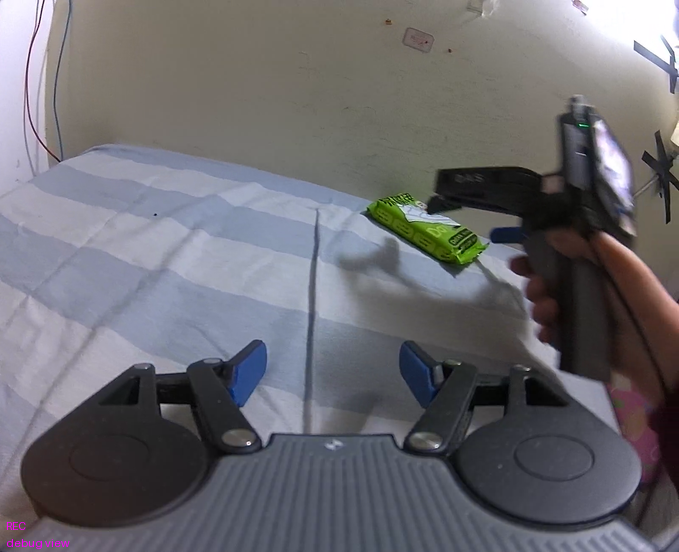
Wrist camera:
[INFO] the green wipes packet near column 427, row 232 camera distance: 0.302 metres
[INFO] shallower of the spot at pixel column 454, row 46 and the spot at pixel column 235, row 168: the spot at pixel column 454, row 46
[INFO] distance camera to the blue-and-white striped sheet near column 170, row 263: 0.197 metres
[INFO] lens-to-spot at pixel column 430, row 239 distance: 0.301 metres
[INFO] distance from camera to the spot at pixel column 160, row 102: 0.319 metres
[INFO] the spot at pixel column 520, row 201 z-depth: 0.192 metres
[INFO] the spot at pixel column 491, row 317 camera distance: 0.246 metres
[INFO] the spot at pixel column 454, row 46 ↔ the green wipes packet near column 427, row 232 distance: 0.222 metres
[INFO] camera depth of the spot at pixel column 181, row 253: 0.208 metres
